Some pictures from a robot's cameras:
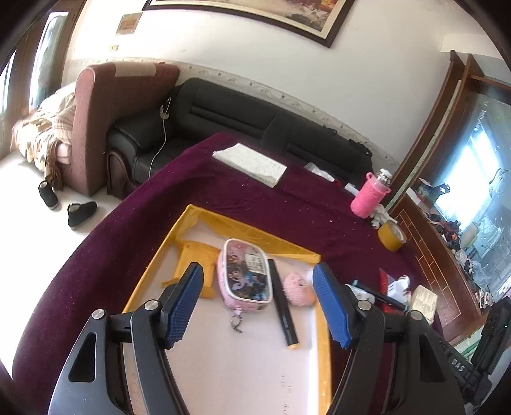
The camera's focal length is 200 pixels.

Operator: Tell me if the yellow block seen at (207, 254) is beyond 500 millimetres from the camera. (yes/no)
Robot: no
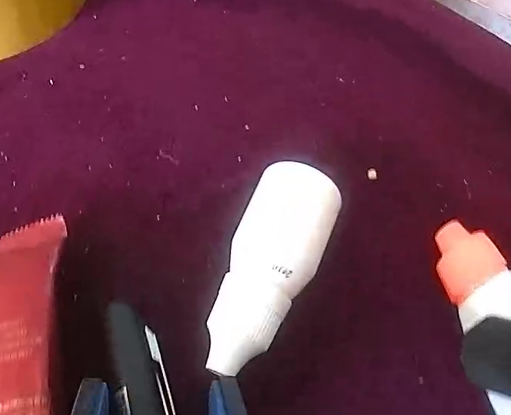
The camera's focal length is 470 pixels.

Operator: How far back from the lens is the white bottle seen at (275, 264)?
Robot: About 122 millimetres from the camera.
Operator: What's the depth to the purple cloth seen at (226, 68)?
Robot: 208 millimetres from the camera.
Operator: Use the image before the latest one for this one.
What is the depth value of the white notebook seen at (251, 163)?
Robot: Estimated at 542 millimetres.
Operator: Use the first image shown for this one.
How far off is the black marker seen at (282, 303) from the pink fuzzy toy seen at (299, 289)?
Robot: That's roughly 29 millimetres.
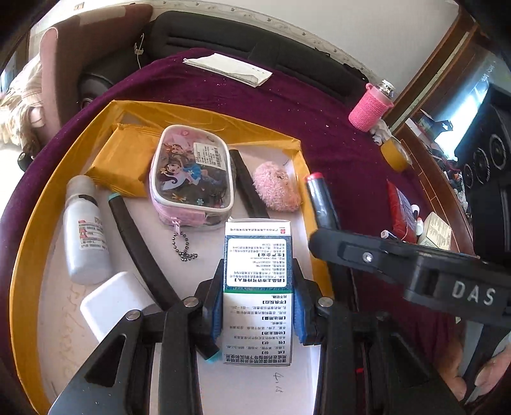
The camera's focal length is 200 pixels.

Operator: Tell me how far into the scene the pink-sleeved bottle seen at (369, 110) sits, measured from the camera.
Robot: It's 421 millimetres away.
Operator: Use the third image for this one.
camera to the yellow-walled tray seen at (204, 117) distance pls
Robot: It's roughly 179 millimetres from the lens.
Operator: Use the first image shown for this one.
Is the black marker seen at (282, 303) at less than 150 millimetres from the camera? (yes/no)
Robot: no
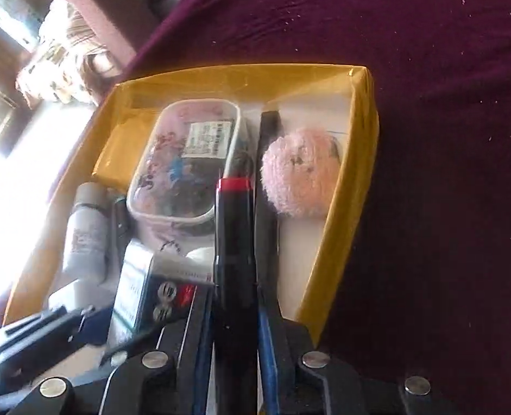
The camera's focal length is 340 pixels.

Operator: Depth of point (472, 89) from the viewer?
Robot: 180 millimetres or so.
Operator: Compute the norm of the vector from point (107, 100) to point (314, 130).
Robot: Just about 191 millimetres.
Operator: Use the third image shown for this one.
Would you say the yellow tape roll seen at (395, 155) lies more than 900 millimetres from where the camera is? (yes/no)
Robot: no
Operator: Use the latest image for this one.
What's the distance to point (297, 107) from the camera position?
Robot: 209 millimetres or so.
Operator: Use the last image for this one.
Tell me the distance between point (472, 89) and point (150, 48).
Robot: About 321 millimetres apart.
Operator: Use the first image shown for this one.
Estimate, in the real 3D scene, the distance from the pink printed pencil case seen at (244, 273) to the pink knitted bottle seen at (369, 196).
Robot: They're about 512 millimetres apart.
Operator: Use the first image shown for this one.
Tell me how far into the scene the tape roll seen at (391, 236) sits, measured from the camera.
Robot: The tape roll seen at (391, 236) sits about 516 millimetres away.
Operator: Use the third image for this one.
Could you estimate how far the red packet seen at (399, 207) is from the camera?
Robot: Its depth is about 294 millimetres.
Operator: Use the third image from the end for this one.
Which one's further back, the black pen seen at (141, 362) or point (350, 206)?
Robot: I think point (350, 206).
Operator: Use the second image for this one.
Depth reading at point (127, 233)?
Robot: Looks like 154 millimetres.
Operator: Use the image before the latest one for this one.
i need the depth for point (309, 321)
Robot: That's 69 millimetres.
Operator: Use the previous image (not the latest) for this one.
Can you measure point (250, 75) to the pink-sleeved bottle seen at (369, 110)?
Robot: Looks like 332 millimetres.
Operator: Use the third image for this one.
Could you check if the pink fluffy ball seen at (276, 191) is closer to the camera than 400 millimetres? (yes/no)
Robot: yes
